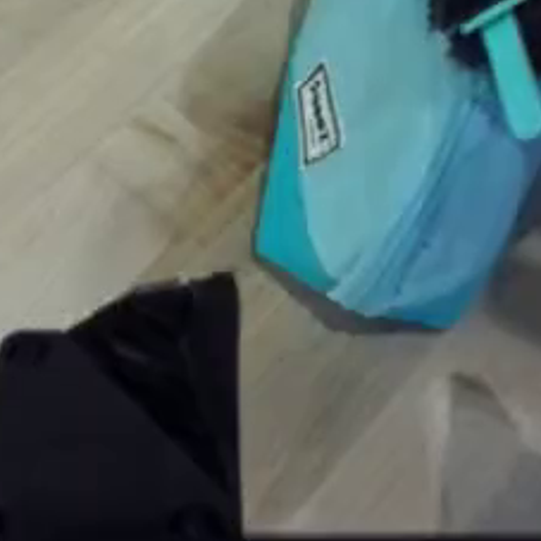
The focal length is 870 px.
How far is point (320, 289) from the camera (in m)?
0.285
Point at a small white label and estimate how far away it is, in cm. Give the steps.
Position in the image: (315, 96)
Opposite edges: (312, 73), (324, 156)
Apparent size = √((324 - 312)² + (156 - 73)²) = 84 px
Real size ≈ 3.0 cm
Depth = focal length · real size / apparent size = 870 · 3.0 / 84 = 31.1 cm
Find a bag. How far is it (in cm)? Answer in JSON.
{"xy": [401, 172], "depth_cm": 25.5}
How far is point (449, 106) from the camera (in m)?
0.242
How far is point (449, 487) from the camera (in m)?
0.289
